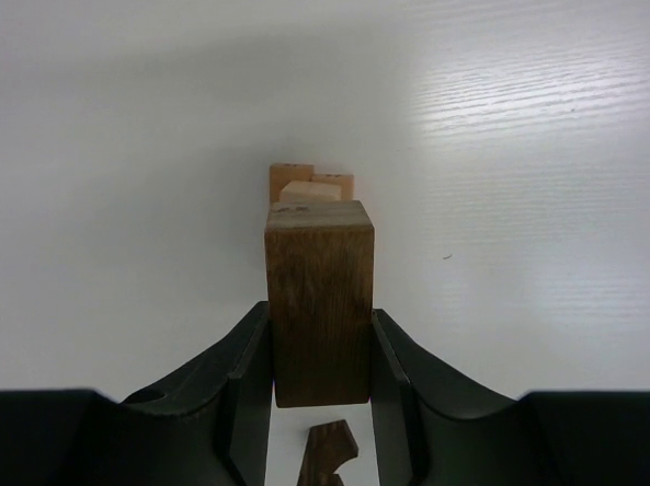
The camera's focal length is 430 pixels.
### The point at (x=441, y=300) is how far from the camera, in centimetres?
28.0 cm.

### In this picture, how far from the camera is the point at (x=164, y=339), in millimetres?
323 mm.

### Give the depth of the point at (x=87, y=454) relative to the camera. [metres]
0.037 m.

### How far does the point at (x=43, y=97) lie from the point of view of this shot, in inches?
10.9 in.

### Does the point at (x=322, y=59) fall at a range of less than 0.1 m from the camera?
No.

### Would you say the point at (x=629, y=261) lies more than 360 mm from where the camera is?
No.

